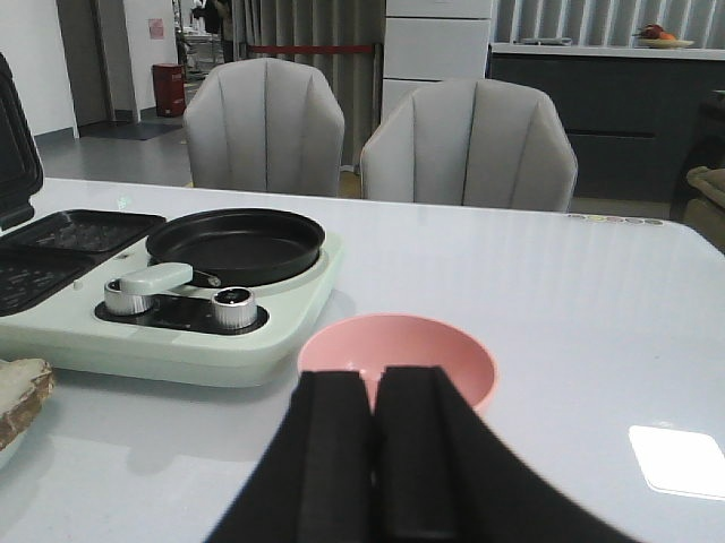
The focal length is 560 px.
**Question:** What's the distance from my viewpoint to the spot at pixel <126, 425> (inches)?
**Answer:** 15.5

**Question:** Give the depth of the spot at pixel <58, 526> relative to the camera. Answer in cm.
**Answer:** 31.2

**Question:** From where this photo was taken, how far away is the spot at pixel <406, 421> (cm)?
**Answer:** 9.6

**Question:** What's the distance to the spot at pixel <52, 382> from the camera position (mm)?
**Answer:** 362

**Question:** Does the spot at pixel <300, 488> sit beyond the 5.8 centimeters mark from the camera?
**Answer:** Yes.

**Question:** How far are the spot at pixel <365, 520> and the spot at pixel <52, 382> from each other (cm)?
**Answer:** 35.2

